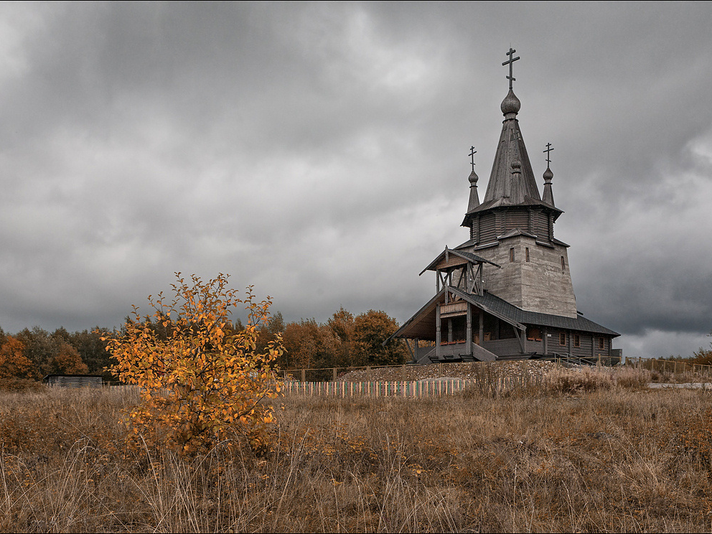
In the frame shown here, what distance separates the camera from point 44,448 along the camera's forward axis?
31.2 ft

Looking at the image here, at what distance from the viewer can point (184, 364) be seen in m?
7.05

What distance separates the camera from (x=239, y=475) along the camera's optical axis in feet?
23.3

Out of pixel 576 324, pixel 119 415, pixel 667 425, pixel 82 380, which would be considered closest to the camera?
pixel 667 425

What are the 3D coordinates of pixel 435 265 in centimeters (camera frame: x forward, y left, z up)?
(3722, -520, 11)

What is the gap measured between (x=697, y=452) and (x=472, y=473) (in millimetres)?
3151

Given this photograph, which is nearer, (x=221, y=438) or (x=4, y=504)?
(x=4, y=504)

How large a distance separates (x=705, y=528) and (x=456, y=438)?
4278 millimetres

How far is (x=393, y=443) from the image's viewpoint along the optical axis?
8855 millimetres

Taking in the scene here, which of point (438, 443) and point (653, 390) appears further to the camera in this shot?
point (653, 390)

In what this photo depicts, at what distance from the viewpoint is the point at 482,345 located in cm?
3491

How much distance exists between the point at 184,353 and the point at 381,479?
293 cm

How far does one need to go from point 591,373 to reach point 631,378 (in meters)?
1.70

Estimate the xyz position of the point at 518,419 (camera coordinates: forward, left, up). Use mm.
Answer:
(11218, -3220, -3021)

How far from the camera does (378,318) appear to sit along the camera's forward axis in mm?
51339

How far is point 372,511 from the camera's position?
6.31 metres

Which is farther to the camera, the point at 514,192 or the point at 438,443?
the point at 514,192

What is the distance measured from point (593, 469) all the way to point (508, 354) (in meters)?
26.9

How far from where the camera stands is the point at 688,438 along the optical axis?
8.21m

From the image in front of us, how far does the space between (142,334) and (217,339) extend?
103 cm

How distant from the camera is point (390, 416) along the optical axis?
12.5 metres

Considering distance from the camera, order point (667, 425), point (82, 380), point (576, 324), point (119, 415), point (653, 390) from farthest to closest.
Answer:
1. point (82, 380)
2. point (576, 324)
3. point (653, 390)
4. point (119, 415)
5. point (667, 425)

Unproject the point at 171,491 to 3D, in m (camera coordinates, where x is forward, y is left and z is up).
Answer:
(6.40, 2.04, -2.50)
